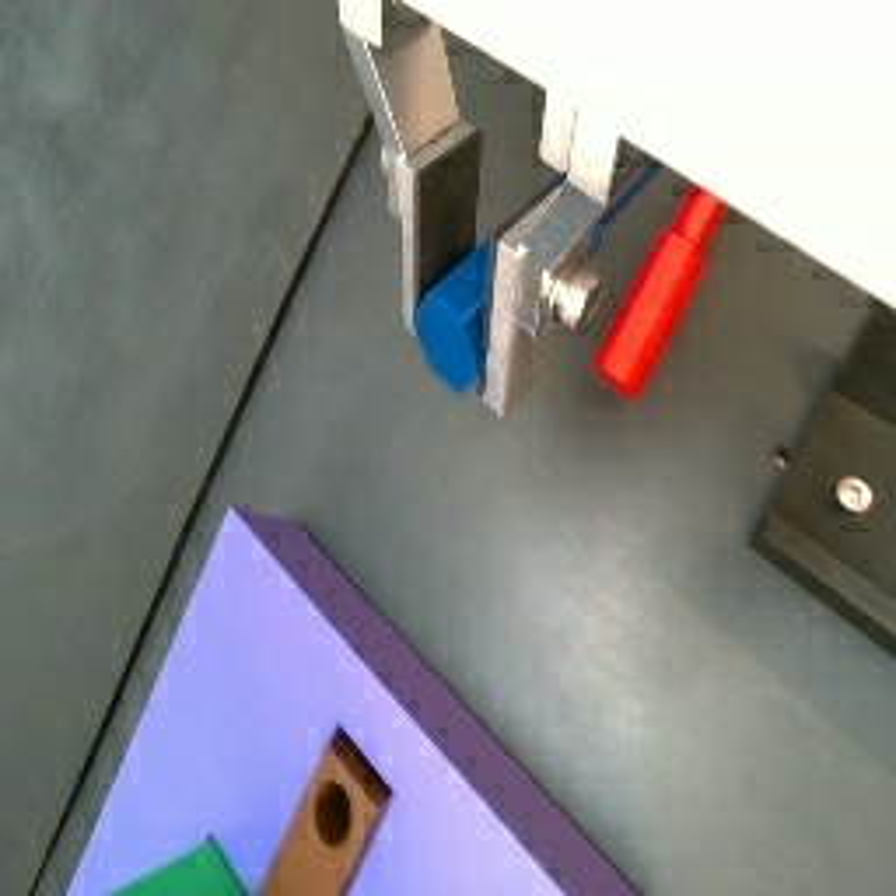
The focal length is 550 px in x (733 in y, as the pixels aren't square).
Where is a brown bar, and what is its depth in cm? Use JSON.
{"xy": [344, 803], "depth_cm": 24.3}
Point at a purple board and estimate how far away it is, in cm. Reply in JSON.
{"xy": [271, 652], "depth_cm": 25.9}
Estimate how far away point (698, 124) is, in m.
0.068
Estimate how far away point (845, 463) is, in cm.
21.6
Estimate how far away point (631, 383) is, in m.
0.244
